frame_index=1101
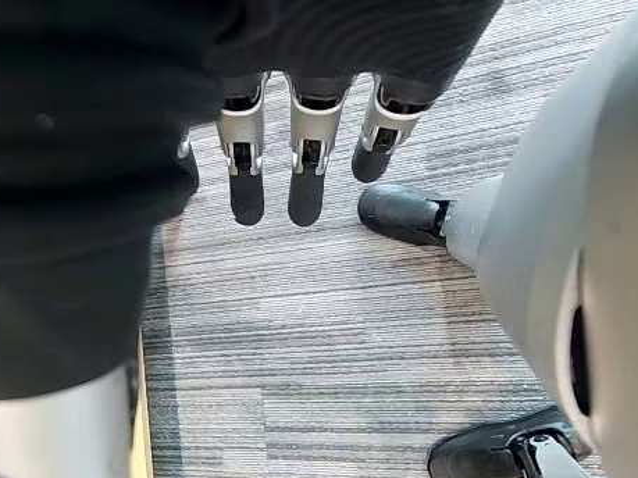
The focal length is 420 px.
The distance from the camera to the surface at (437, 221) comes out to 502 mm.
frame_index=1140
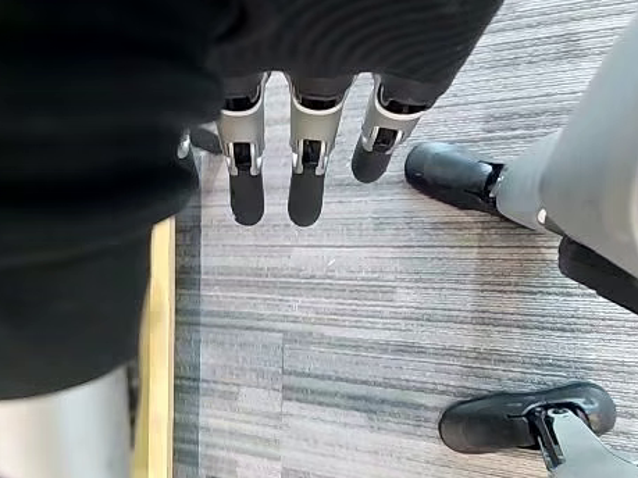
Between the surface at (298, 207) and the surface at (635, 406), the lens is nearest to the surface at (298, 207).
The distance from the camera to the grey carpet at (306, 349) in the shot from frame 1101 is 574 mm.
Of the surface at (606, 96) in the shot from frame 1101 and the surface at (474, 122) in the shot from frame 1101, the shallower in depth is the surface at (606, 96) in the shot from frame 1101.
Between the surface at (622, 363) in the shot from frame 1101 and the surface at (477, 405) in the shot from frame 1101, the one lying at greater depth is the surface at (477, 405) in the shot from frame 1101.
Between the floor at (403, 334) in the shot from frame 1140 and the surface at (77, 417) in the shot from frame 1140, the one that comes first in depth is the surface at (77, 417) in the shot from frame 1140.
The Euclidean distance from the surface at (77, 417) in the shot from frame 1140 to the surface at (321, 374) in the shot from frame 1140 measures 565 mm.
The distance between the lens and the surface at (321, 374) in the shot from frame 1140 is 591 mm.
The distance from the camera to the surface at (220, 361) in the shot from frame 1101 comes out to 604 mm.
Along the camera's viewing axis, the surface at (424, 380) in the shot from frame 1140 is 555 mm out.
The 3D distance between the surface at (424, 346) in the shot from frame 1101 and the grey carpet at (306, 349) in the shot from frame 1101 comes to 152 mm.
